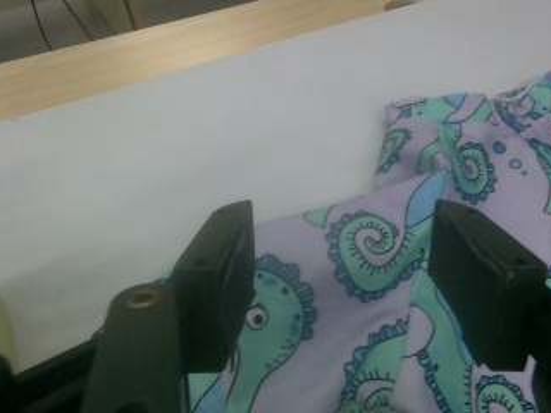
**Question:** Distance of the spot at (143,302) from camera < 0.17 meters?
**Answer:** yes

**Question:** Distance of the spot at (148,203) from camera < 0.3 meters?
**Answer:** yes

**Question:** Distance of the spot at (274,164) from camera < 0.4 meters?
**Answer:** yes

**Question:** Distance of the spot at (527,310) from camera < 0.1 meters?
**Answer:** yes

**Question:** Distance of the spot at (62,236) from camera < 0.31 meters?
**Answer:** yes

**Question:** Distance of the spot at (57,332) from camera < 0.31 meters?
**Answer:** yes

